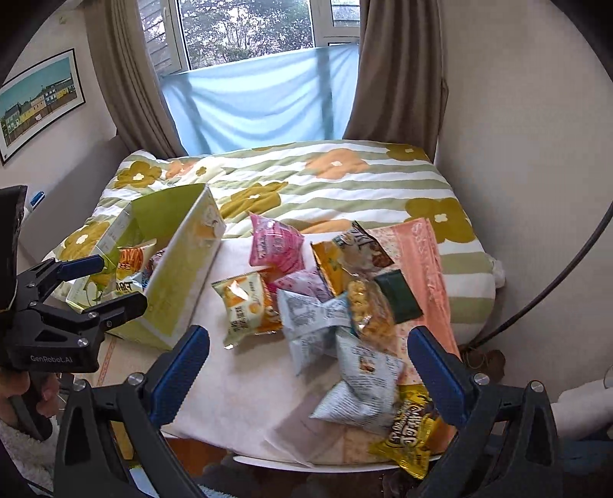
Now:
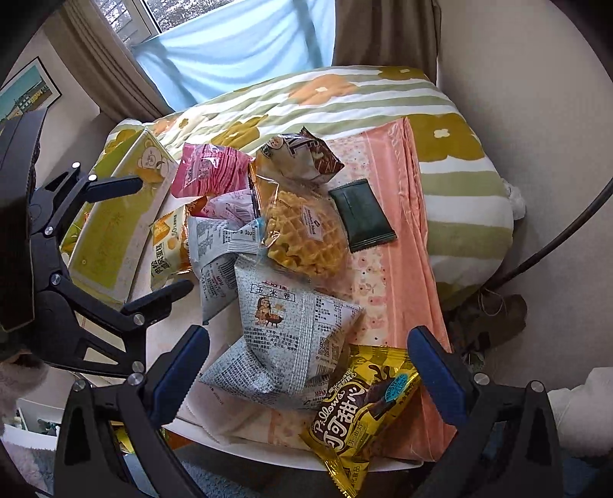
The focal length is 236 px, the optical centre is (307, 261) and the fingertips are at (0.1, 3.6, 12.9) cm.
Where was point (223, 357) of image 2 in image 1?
[328, 398]
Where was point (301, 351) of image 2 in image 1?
[388, 388]
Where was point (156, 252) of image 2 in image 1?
[236, 313]
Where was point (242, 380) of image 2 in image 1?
[352, 410]
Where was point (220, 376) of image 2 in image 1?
[333, 411]
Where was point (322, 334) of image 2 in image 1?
[394, 377]
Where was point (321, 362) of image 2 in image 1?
[395, 394]
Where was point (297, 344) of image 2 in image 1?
[385, 383]
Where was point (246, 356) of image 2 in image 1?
[348, 395]
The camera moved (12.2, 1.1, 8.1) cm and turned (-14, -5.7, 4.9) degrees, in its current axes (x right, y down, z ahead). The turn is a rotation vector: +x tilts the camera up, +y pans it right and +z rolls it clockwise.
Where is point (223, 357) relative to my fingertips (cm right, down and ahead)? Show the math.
Same point in image 1: (328, 398)
Lens distortion: too large to triangulate
Estimated depth ≈ 16.4 cm
Right of the camera ≈ -6.5 cm
Down from the camera ≈ 7.4 cm
Offset = (right, down, depth) - fingertips = (-6.5, 7.4, 16.4) - (0.1, 3.6, 12.9) = (-6.6, 3.8, 3.5) cm
Between the fingers? no
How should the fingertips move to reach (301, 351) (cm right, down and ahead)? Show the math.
Same point in image 1: (388, 388)
Lens distortion: too large to triangulate
Estimated depth ≈ 15.1 cm
Right of the camera ≈ -0.4 cm
Down from the camera ≈ 6.1 cm
Offset = (right, down, depth) - fingertips = (-0.4, 6.1, 15.1) - (0.1, 3.6, 12.9) = (-0.5, 2.5, 2.2) cm
Between the fingers? no
